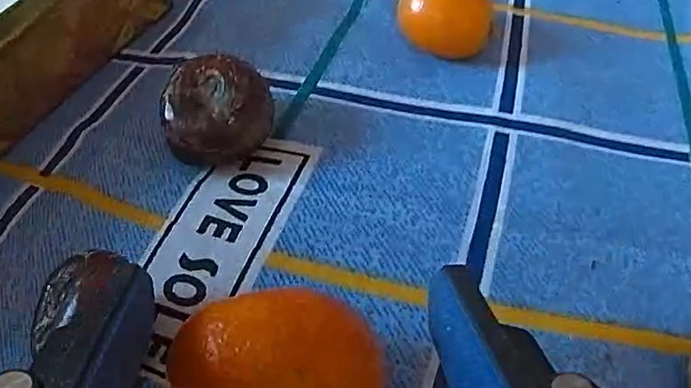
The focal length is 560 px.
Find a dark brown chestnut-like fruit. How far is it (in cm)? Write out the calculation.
Pixel: (217, 109)
Edges: (162, 109), (274, 109)
Size in pixels = 274 - 162 = 112 px
Physical size ≈ 3.8 cm
Depth = focal length * physical size / size in pixels = 560 * 3.8 / 112 = 19.0 cm
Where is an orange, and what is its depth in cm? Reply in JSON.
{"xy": [278, 380], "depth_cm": 9.8}
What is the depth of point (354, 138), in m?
0.196
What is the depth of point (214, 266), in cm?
16.1
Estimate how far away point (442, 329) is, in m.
0.107
